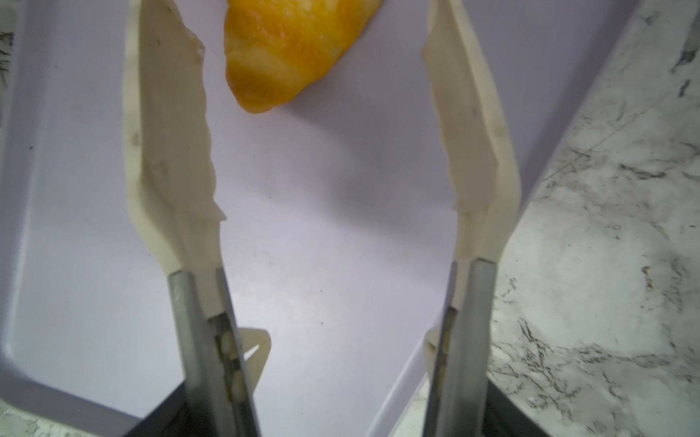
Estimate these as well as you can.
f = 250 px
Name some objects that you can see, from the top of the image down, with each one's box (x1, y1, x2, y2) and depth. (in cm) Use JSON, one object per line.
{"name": "light purple tray", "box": [0, 0, 637, 437], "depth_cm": 14.9}
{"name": "golden bread roll", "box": [224, 0, 381, 113], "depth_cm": 10.2}

